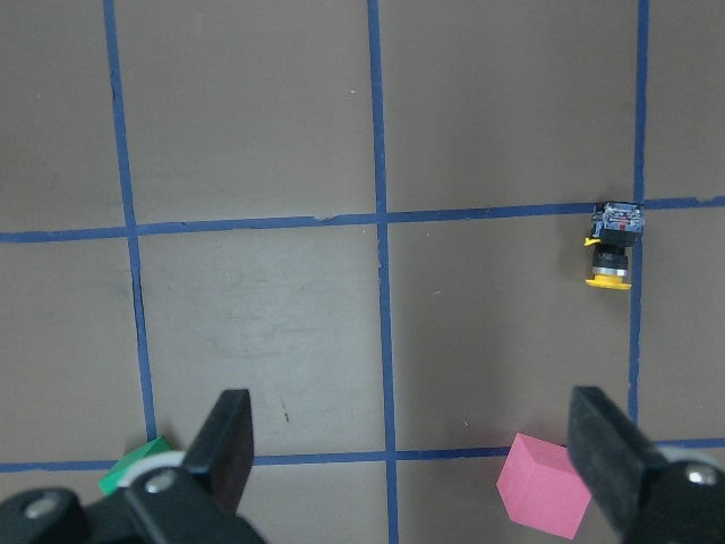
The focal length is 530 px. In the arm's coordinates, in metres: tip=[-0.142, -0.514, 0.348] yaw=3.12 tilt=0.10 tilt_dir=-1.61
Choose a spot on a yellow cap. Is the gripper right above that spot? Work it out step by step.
Yellow cap: pixel (603, 280)
Where the gripper would land: (391, 272)
Gap right in the picture ≈ 0.188 m
Gap up in the picture ≈ -0.006 m
Picture right, in the arm's axes = (cos(yaw), sin(yaw)) = (cos(3.12), sin(3.12)) = (-1.000, 0.022)
Picture up, in the arm's axes = (-sin(yaw), cos(yaw)) = (-0.022, -1.000)
Move = gap right × picture right + gap up × picture up = 0.188 × (-1.000, 0.022) + (-0.006) × (-0.022, -1.000) = (-0.188, 0.010) m
Target = tip + move = (-0.142, -0.514) + (-0.188, 0.010) = (-0.330, -0.504) m
Distance to move = √((-0.188)² + 0.010²) = 0.188 m
Lined up (within 0.02 m)? 0.188 ≥ 0.02, so no
